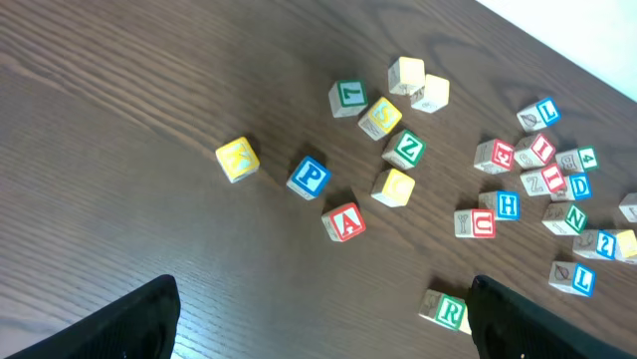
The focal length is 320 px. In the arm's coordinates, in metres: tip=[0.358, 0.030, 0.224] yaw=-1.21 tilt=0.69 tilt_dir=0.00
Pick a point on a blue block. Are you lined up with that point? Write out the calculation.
Blue block: at (311, 176)
Spot straight below the gripper: (252, 255)
Error right in the picture ≈ 0.049 m
Error up in the picture ≈ 0.076 m
Picture right, in the arm's axes = (cos(yaw), sin(yaw)) = (cos(-1.21), sin(-1.21)) = (0.353, -0.936)
Picture up, in the arm's axes = (-sin(yaw), cos(yaw)) = (0.936, 0.353)
Move = error right * picture right + error up * picture up = 0.049 * (0.353, -0.936) + 0.076 * (0.936, 0.353) = (0.088, -0.019) m
New position = tip + move = (0.358, 0.030) + (0.088, -0.019) = (0.446, 0.011) m
Length of the move = sqrt(0.088^2 + (-0.019)^2) = 0.090 m
Lined up (within 0.02 m)? 0.090 >= 0.02, so no
